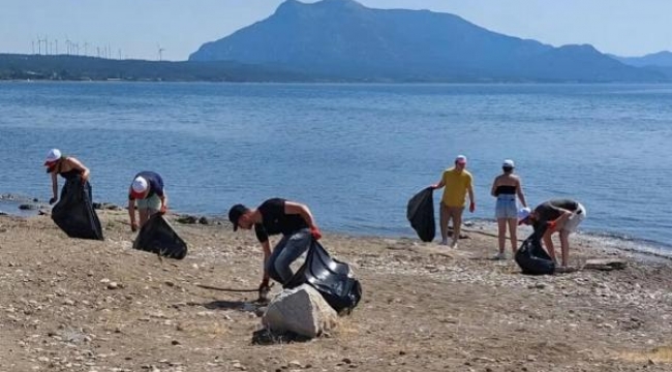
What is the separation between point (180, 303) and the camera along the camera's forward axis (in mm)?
11547

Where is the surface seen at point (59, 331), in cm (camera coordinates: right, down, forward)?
(-262, 137, 993)

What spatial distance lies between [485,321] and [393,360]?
270cm

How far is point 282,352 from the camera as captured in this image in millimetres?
9180

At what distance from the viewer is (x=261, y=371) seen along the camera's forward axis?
8.59 meters

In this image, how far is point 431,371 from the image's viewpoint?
855 cm

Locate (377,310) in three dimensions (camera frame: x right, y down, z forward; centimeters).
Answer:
(47, 138, 1166)

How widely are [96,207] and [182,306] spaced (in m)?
14.0

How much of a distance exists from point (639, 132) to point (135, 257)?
56589mm

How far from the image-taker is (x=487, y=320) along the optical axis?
1148 cm

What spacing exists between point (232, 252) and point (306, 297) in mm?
6161

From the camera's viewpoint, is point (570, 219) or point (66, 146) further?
point (66, 146)

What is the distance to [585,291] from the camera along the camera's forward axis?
13664 millimetres

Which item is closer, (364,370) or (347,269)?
(364,370)

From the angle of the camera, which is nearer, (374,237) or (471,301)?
(471,301)

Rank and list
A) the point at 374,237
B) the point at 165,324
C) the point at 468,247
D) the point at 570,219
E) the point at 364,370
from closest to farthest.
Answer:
the point at 364,370
the point at 165,324
the point at 570,219
the point at 468,247
the point at 374,237

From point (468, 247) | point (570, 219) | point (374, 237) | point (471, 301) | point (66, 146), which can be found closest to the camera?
point (471, 301)

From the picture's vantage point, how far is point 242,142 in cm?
5394

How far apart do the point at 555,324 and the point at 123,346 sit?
4.74m

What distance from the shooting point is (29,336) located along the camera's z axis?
9.63 m

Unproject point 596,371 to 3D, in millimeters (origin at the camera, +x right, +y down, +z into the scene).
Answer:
(2178, 1554, 8789)

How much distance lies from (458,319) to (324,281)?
5.12 feet

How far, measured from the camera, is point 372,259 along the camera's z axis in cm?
1609
